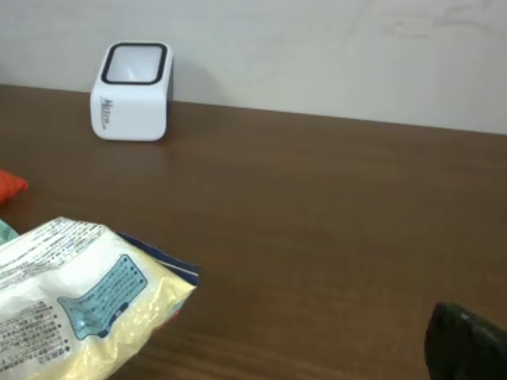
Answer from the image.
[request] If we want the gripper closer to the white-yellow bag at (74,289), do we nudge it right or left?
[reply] Left.
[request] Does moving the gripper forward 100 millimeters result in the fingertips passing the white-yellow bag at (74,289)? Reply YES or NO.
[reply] NO.
